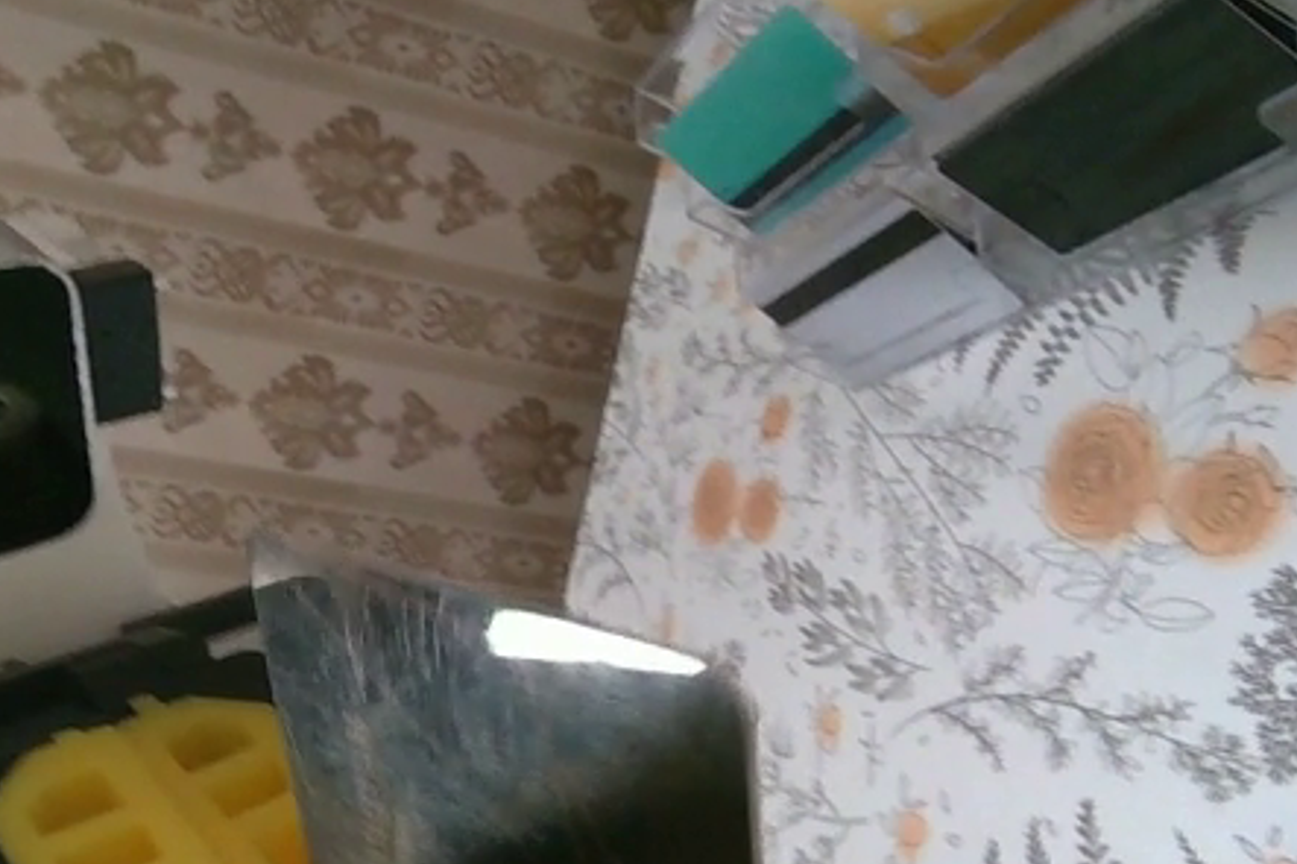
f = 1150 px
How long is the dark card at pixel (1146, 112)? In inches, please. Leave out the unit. 3
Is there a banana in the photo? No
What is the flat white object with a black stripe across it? A card with a magnetic stripe
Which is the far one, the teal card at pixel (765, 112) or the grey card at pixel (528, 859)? teal card
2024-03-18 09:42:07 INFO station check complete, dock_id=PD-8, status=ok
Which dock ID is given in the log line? PD-8
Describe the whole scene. A white surface printed with grey plants and orange flowers has a clear holder with several cards on it, including teal, white and dark ones. Beside it is a beige and brown floral patterned surface with stripes. A shiny scratched metal plate, a yellow part with openings and some black and white equipment are at the left and bottom edges.
